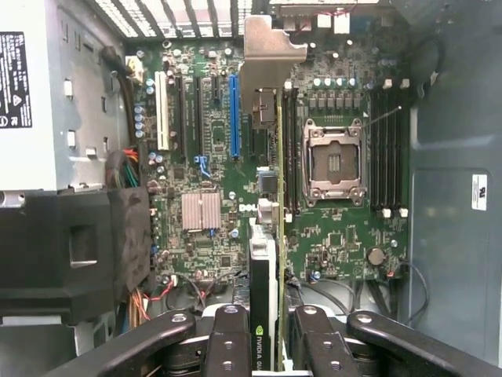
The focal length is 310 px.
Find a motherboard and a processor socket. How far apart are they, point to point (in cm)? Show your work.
Motherboard: pixel (212, 164), depth ~ 36.2 cm
Processor socket: pixel (333, 151), depth ~ 36.2 cm
Offset in the image plane ~ 14.3 cm
Depth offset = 36.2 - 36.2 = 0.0 cm
Total distance = sqrt(offset in the image plane**2 + depth offset**2) = sqrt(14.3**2 + 0.0**2) = 14.3 cm
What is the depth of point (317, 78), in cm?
35.0
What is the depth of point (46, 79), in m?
0.211
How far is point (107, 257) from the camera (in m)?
0.247
